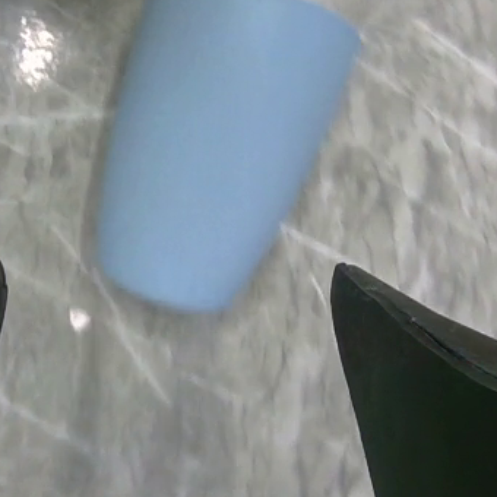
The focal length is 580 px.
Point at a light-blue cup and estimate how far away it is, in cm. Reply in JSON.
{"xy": [237, 70], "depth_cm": 17.7}
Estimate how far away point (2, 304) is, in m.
0.150
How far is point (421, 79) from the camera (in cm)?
25.1
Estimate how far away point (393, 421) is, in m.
0.105
